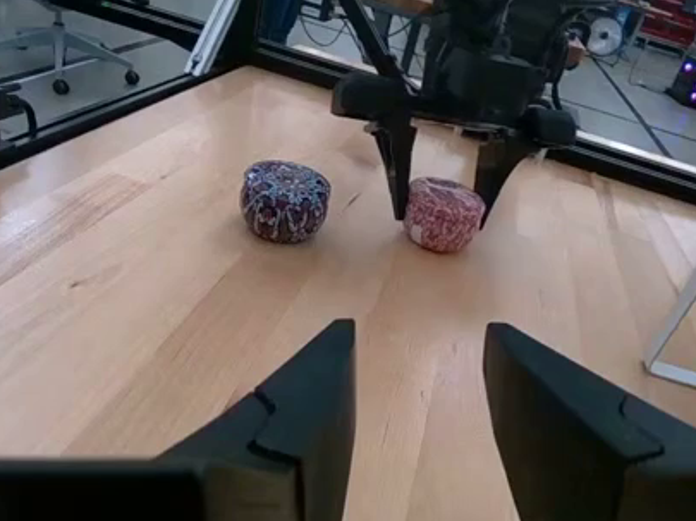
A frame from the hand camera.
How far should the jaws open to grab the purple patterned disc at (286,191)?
5.9 centimeters
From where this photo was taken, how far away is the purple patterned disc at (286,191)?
37.1 centimeters
